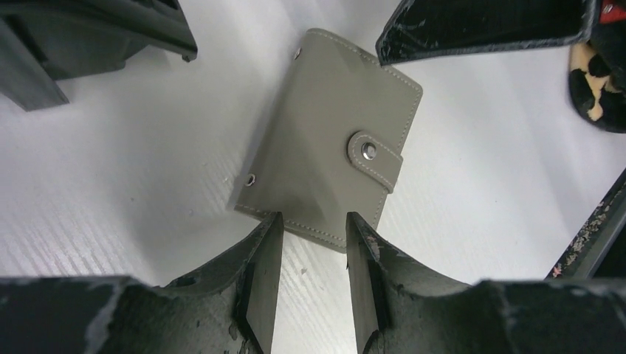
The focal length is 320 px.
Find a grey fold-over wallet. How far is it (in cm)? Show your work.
Pixel: (327, 164)
Edges: (299, 234), (371, 54)
Span in the image = √((371 - 299)² + (234 - 54)²) = 194 px
Physical span ≈ 10.8 cm
Distance from the camera = focal length · physical span / span in the image = 320 · 10.8 / 194 = 17.8 cm
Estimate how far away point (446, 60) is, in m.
0.242
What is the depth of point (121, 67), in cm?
13.5
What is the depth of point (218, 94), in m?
0.158
